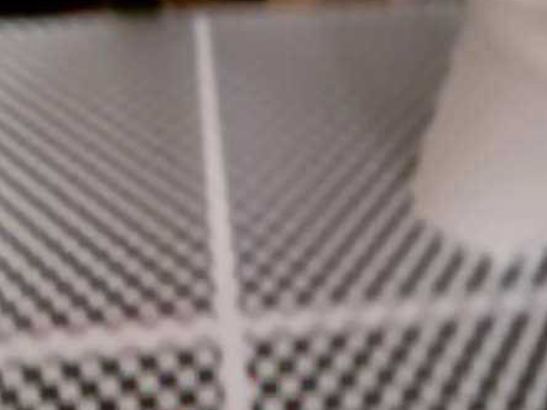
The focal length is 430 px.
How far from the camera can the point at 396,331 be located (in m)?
0.17

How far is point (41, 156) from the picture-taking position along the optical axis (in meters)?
0.20

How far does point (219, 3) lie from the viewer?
0.93 meters

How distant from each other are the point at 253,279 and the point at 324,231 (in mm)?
39

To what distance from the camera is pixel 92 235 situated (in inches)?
7.10

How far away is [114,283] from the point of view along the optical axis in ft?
0.56

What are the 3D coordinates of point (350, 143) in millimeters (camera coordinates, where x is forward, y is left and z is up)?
(215, -37, 30)

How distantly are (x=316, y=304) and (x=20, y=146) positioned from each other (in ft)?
0.51

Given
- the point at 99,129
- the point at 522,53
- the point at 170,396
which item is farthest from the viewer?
the point at 99,129

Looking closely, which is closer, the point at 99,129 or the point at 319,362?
the point at 319,362

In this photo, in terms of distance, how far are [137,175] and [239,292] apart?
0.240 feet

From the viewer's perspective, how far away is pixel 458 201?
0.592 ft

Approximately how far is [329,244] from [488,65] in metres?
0.09

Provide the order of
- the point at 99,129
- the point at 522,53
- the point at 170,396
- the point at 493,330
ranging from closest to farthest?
the point at 522,53 < the point at 170,396 < the point at 493,330 < the point at 99,129

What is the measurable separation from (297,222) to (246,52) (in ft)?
0.35

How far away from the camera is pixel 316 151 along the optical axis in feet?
0.69

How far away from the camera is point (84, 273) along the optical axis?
0.17 meters

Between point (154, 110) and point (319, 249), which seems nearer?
point (319, 249)

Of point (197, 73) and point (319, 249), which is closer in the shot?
point (319, 249)

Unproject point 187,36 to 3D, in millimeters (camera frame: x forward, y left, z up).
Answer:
(246, 49, 96)

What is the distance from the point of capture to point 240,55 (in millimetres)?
241

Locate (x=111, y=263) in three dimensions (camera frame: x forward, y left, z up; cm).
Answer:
(17.5, 6.8, -2.4)

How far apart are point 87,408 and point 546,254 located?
20.1cm
